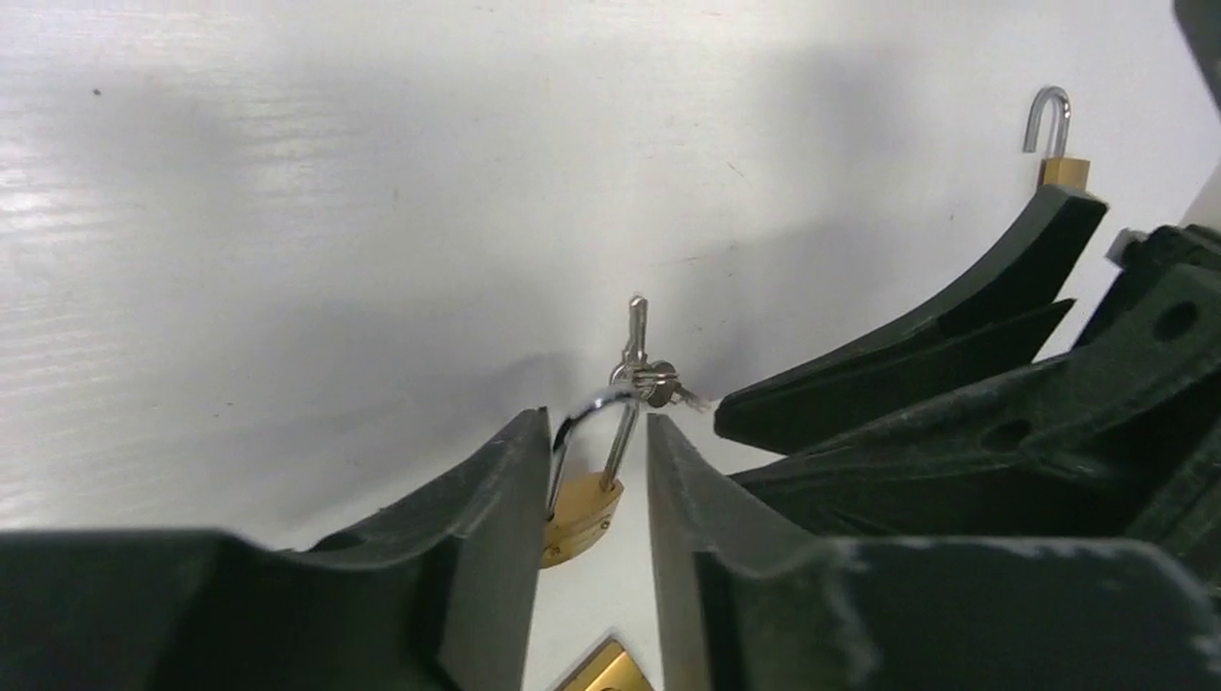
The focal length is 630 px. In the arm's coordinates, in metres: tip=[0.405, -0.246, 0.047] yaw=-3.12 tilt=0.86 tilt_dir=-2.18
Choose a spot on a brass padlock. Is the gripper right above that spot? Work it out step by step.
Brass padlock: pixel (582, 500)
Going straight down, the gripper lands at: (528, 383)
Error right in the image: about 0.015 m
Error up in the image: about -0.039 m
Image right, in the arm's axes = (cos(yaw), sin(yaw)) = (cos(-3.12), sin(-3.12)) = (-1.000, -0.022)
Image up, in the arm's axes = (-sin(yaw), cos(yaw)) = (0.022, -1.000)
Move = error right * image right + error up * image up = 0.015 * (-1.000, -0.022) + (-0.039) * (0.022, -1.000) = (-0.016, 0.039) m
New position = tip + move = (0.405, -0.246) + (-0.016, 0.039) = (0.389, -0.207) m
Length of the move = sqrt((-0.016)^2 + 0.039^2) = 0.042 m
Lined up (within 0.02 m)? 0.042 >= 0.02, so no
